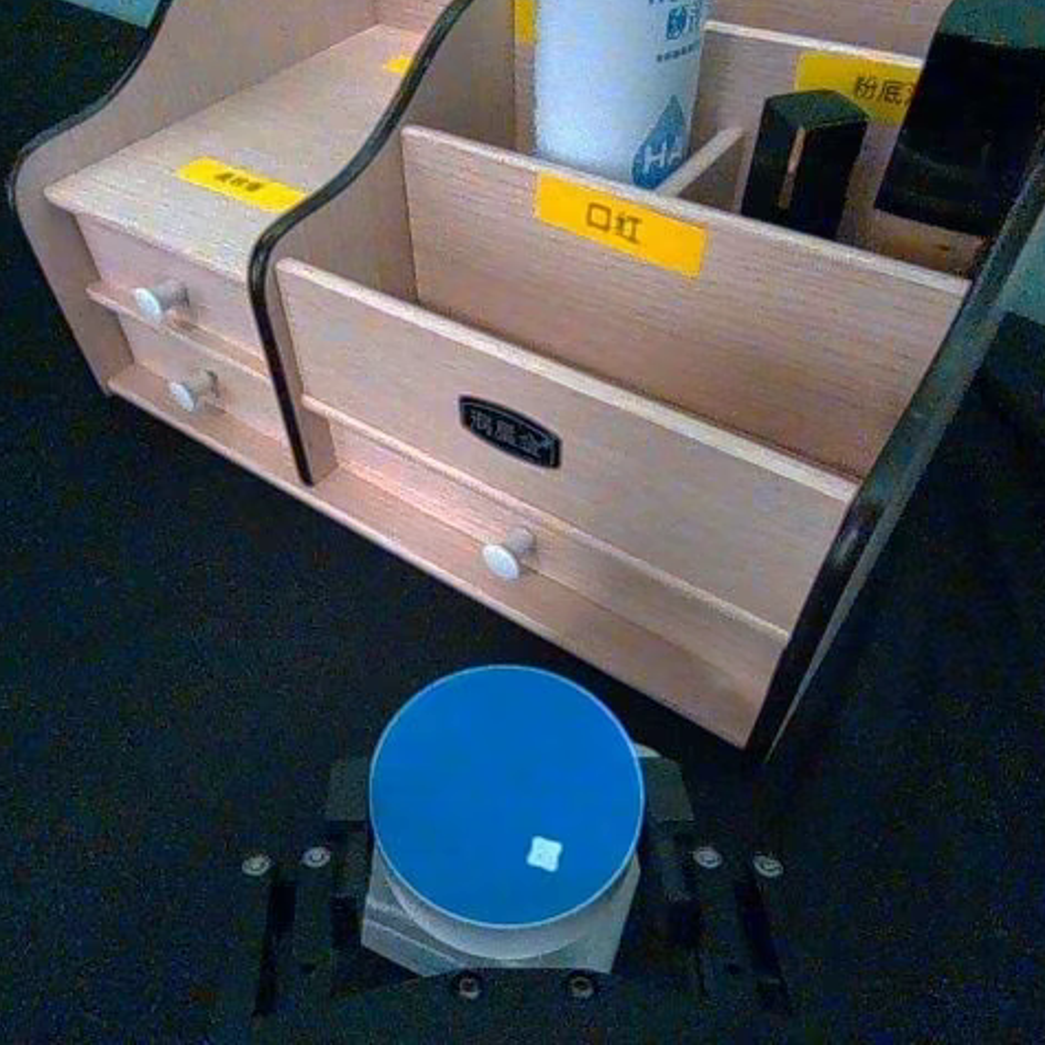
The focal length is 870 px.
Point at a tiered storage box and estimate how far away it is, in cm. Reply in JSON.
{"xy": [647, 410], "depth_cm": 18.7}
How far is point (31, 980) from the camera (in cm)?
20.1
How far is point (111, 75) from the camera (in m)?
0.568
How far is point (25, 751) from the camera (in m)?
0.241
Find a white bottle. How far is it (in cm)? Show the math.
Location: (619, 75)
Edge pixels: (532, 84), (697, 89)
Size in the image = √((697 − 532)² + (89 − 84)²) = 165 px
Real size ≈ 4.4 cm
Distance = focal length × real size ÷ size in the image = 870 × 4.4 ÷ 165 = 23.2 cm
